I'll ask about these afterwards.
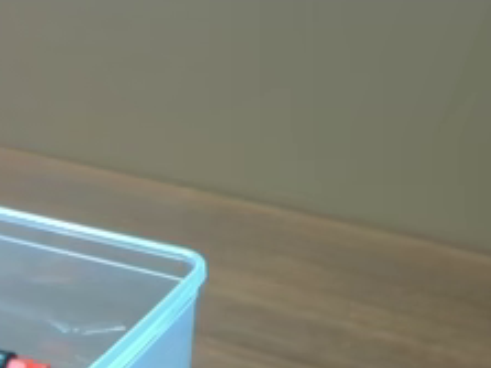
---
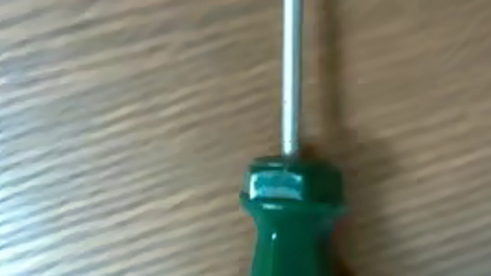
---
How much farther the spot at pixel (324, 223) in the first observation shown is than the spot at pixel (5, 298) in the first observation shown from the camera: 23.0 centimetres.
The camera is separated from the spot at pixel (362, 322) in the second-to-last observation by 50.3 centimetres.
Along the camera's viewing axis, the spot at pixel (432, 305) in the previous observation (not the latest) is 52.8 centimetres out.
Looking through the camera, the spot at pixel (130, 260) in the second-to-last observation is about 39.0 centimetres away.
